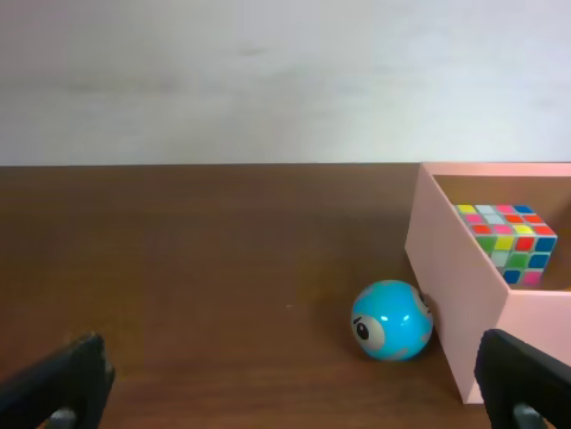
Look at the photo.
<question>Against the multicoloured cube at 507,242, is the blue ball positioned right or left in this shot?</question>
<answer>Left.</answer>
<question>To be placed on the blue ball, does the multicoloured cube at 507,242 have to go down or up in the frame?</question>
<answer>Down.</answer>
